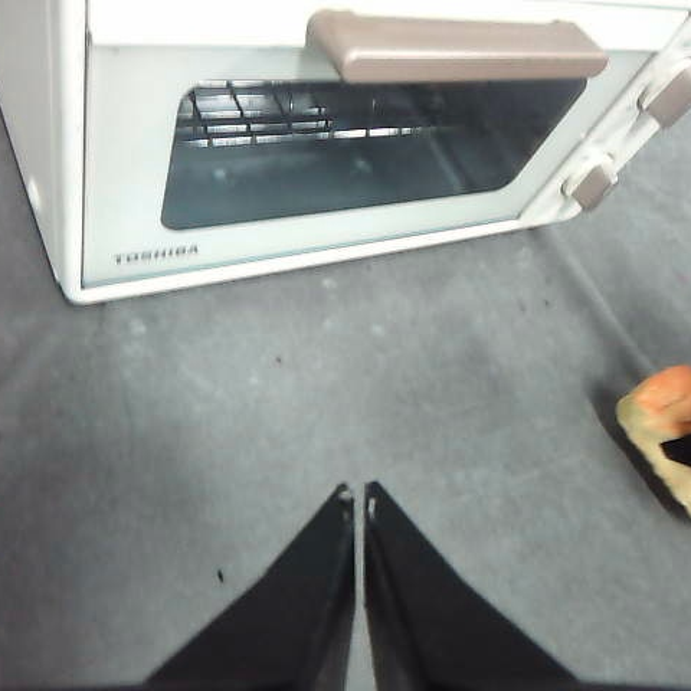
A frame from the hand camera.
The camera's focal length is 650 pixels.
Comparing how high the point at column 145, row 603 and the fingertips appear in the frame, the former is lower.
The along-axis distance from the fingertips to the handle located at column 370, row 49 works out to 13cm.
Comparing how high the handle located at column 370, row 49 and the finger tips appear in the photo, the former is higher.
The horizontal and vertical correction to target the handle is 0cm right and 9cm up.
